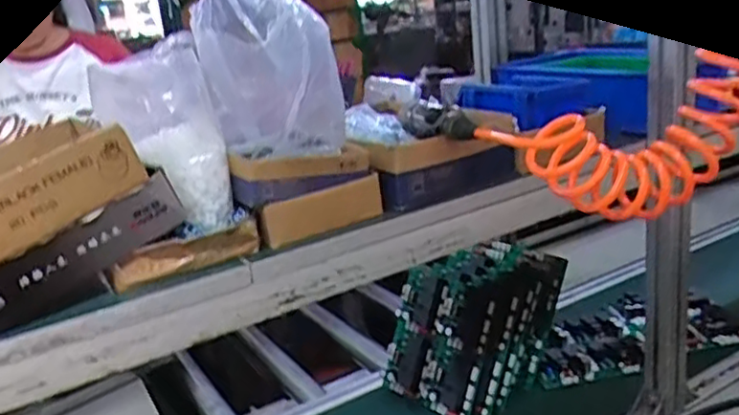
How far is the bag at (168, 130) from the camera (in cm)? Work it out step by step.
Opposite edges: (158, 42), (216, 229)
Real span ~ 18.5 cm
Span in pixels = sqrt((216 - 158)**2 + (229 - 42)**2) = 196 px
Focal length ~ 670 px
Depth = focal length * real span / span in pixels = 670 * 18.5 / 196 = 63.2 cm
